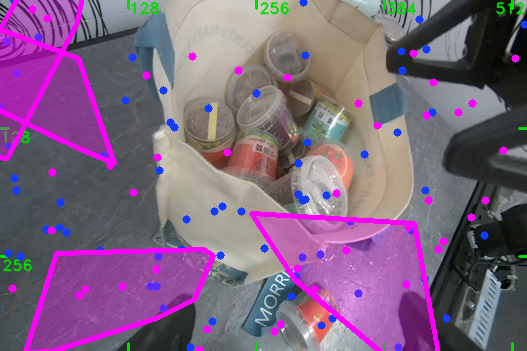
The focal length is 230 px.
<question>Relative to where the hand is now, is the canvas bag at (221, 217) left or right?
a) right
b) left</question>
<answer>b) left</answer>
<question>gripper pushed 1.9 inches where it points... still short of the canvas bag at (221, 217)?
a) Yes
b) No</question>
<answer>a) Yes</answer>
